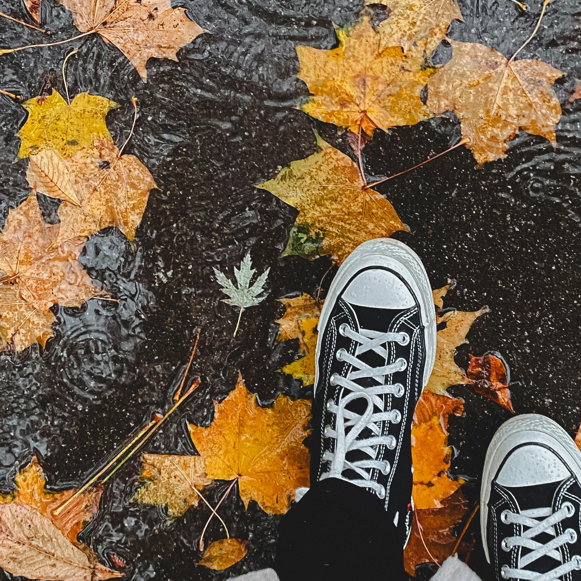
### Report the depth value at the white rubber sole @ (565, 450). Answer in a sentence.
The distance from the camera to the white rubber sole @ (565, 450) is 0.68 m.

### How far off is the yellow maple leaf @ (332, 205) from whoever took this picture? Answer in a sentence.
The scene depth at the yellow maple leaf @ (332, 205) is 0.70 m.

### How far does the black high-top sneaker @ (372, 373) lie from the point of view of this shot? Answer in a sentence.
The distance from the camera to the black high-top sneaker @ (372, 373) comes out to 0.69 m.

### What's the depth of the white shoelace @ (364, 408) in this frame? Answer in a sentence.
Relative to the camera, the white shoelace @ (364, 408) sits at a depth of 0.70 m.

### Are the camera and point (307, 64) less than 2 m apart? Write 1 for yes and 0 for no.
1

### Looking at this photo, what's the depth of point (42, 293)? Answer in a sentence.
Point (42, 293) has a depth from the camera of 0.70 m.

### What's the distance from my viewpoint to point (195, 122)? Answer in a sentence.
Point (195, 122) is at a depth of 0.69 m.

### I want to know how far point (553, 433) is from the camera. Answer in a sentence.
From where the picture was taken, point (553, 433) is about 0.69 m away.

